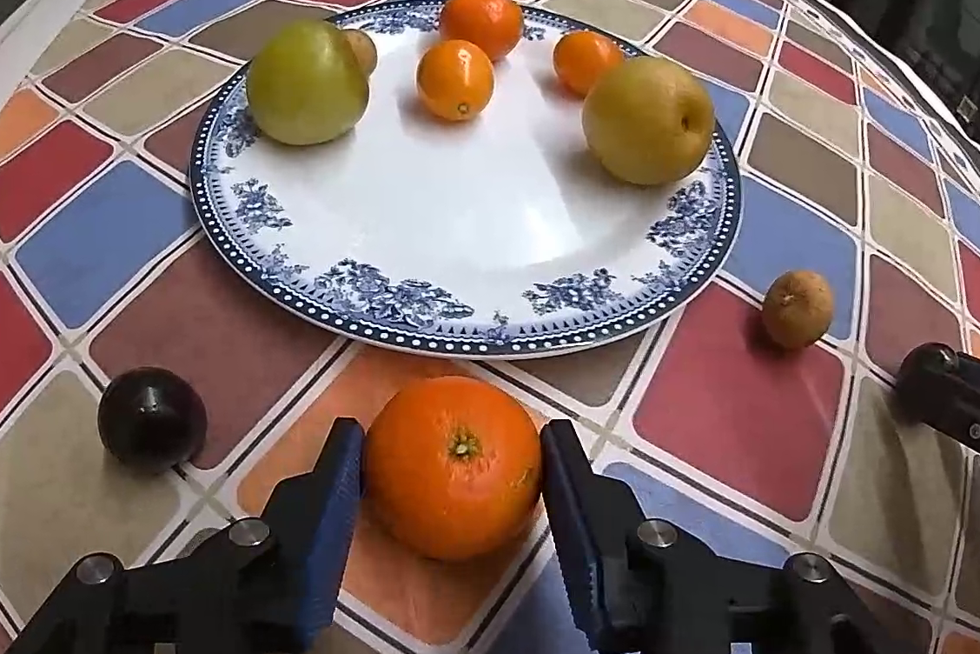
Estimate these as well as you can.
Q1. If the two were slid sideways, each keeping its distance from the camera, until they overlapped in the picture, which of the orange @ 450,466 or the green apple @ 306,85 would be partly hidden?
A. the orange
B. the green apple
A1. B

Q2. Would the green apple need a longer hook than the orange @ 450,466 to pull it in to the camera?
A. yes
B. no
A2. A

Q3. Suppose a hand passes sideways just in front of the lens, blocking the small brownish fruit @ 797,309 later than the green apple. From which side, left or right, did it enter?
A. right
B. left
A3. B

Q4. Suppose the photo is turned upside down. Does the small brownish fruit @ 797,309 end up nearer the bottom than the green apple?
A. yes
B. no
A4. B

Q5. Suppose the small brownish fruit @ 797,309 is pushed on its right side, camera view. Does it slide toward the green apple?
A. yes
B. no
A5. A

